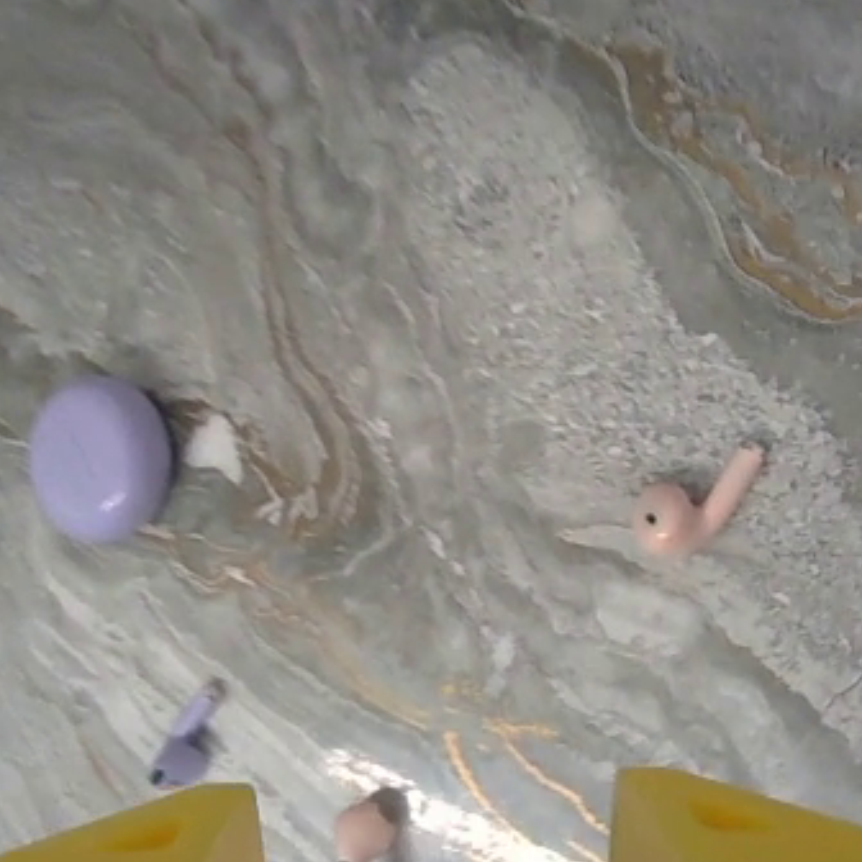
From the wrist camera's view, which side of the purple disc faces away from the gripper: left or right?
left
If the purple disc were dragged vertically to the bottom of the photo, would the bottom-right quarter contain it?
no
